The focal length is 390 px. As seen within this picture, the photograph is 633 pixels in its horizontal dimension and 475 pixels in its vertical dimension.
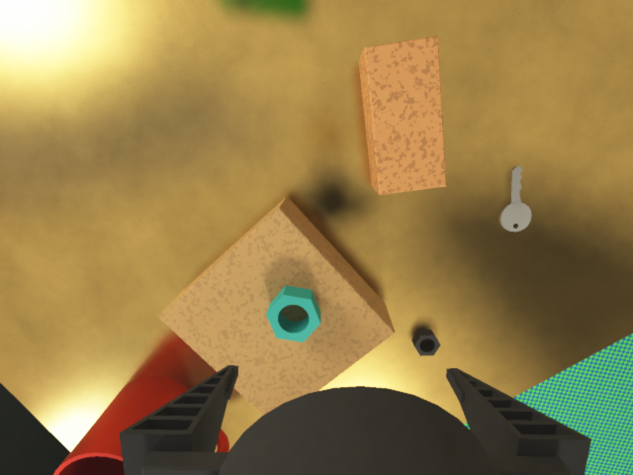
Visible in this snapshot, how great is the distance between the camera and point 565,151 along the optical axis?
0.29m

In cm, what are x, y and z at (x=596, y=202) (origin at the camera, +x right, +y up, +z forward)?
(21.9, 2.7, 30.4)

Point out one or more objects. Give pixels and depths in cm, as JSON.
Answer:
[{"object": "nut", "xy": [291, 327], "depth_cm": 27.1}, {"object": "box", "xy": [249, 290], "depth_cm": 27.4}, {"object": "mug", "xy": [116, 420], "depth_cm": 29.9}, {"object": "key", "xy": [515, 206], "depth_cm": 30.3}]

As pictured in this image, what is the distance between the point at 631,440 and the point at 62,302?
1.65 meters

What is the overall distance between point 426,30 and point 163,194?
233 mm

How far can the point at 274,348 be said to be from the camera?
28.5 cm

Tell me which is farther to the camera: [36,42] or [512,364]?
[512,364]

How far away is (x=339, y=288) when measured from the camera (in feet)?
0.89

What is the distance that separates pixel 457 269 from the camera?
32.1cm

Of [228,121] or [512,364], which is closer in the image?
[228,121]

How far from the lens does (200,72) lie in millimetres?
287

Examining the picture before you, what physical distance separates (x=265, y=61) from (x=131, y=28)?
0.326ft

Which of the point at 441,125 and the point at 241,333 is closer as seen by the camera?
the point at 441,125

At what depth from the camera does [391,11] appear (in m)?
0.27

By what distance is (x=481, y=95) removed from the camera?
286mm

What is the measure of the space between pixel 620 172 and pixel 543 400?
1188 millimetres

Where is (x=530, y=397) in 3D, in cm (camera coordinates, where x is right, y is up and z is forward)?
(67.4, -50.3, 122.4)

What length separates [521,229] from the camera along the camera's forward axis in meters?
0.31
